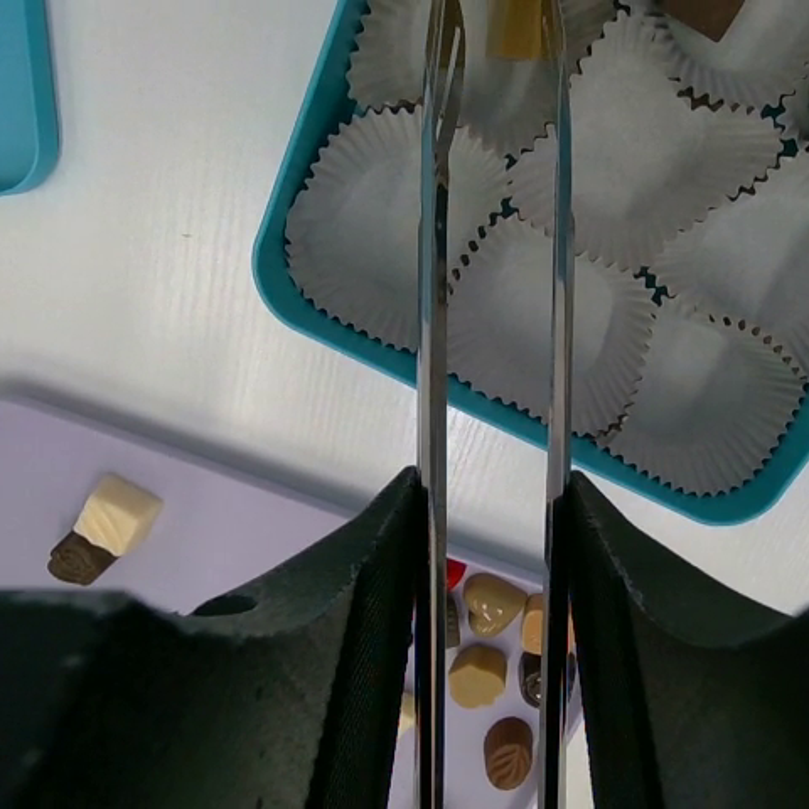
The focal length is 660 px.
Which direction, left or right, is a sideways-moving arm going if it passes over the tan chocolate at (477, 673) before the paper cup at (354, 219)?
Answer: left
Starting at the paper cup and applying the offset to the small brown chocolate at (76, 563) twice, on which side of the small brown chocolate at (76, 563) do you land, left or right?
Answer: left
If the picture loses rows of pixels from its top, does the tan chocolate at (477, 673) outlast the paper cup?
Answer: yes
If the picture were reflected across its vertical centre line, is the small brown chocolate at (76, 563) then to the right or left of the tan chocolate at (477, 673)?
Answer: right
